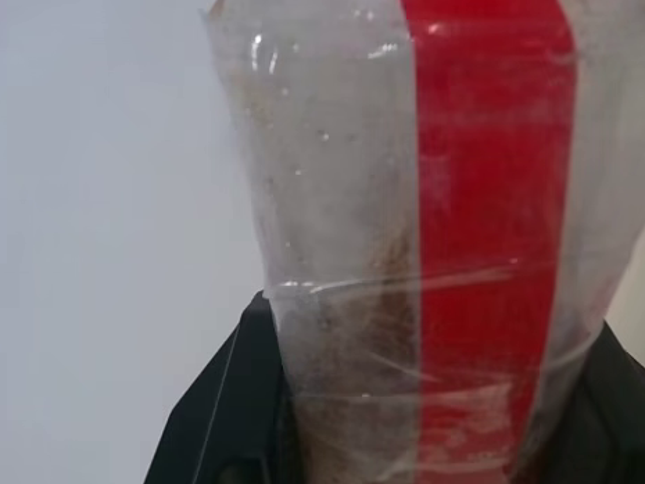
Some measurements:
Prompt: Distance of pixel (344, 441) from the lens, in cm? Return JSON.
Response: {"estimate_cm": 6.5}

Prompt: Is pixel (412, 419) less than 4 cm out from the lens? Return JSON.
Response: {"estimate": false}

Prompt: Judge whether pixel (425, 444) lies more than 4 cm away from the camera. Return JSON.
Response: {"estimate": true}

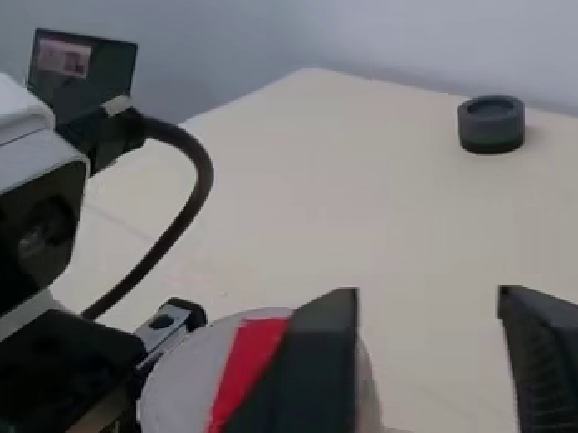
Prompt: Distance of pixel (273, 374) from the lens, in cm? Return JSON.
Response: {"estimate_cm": 7.3}

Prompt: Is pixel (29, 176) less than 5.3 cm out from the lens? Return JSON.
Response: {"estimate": false}

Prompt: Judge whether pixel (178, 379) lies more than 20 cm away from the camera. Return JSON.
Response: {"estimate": false}

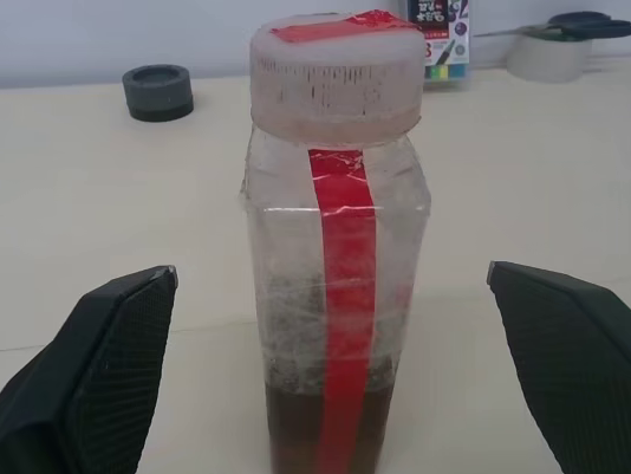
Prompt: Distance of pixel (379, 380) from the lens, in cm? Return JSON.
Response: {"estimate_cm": 14.2}

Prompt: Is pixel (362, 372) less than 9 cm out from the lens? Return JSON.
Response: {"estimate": false}

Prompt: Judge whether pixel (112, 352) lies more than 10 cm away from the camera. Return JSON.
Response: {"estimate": false}

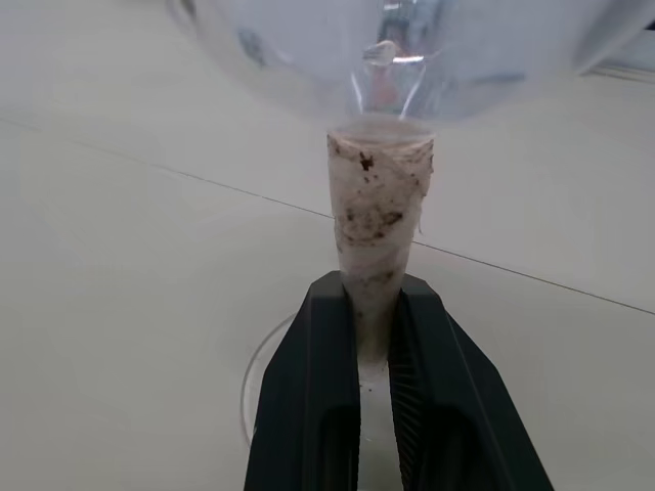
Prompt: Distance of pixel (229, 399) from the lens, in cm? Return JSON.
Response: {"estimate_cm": 11.3}

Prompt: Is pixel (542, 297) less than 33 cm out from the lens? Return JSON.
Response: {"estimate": true}

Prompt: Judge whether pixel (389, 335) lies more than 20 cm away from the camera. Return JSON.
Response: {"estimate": false}

